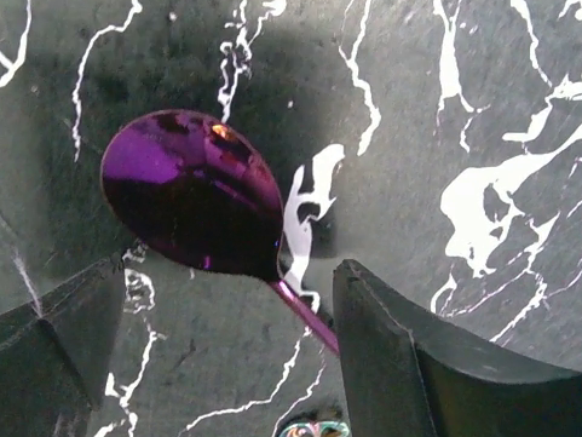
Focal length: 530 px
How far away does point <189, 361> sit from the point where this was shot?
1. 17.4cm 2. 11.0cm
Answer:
1
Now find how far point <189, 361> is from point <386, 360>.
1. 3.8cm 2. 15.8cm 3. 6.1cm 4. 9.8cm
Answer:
4
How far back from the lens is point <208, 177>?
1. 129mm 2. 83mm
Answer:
1
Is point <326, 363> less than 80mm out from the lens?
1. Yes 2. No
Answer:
2
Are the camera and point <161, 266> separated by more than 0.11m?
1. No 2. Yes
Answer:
2
